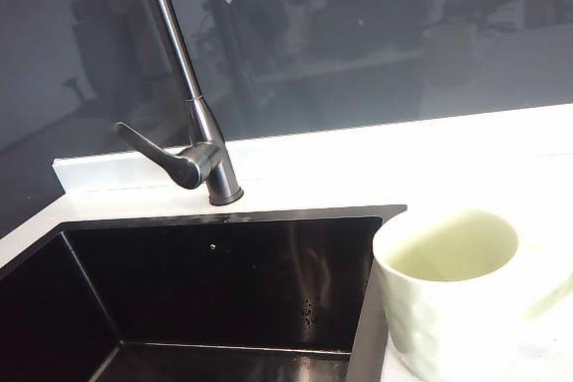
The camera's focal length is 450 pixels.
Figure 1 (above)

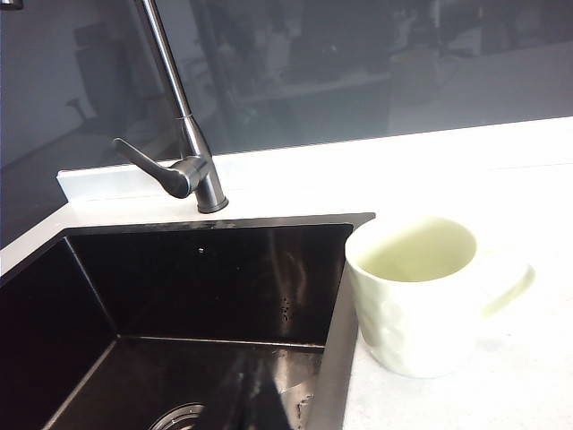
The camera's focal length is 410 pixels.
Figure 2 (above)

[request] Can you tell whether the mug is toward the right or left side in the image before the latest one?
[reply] right
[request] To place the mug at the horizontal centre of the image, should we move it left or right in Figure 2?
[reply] left
